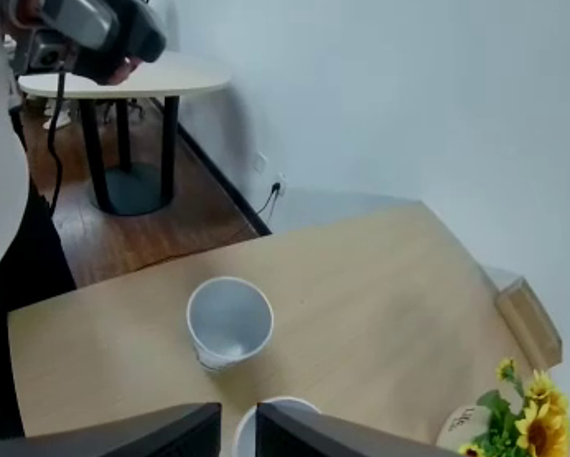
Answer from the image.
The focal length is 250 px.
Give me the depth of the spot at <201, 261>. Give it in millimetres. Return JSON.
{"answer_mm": 317}
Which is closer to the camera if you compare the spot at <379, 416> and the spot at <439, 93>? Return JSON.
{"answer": "spot at <379, 416>"}
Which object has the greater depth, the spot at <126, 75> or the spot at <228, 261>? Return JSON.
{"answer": "spot at <228, 261>"}
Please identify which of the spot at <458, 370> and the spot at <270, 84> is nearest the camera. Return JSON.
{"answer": "spot at <458, 370>"}
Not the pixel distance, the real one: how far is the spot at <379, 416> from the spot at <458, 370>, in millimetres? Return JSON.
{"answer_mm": 208}
